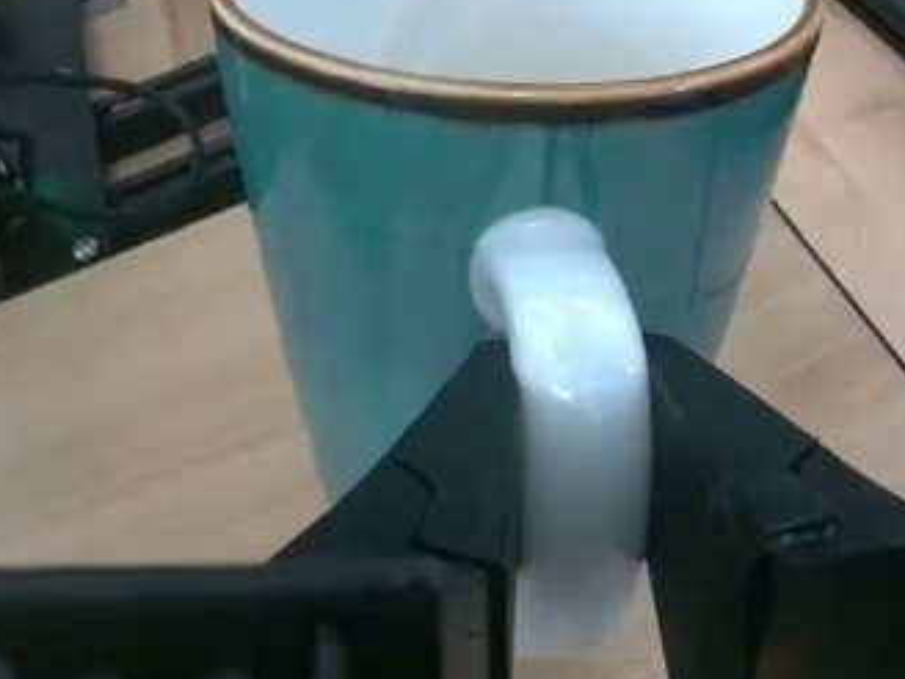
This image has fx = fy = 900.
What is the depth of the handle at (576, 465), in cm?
10.0
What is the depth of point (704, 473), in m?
0.07
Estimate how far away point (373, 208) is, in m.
0.11
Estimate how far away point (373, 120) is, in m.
0.10
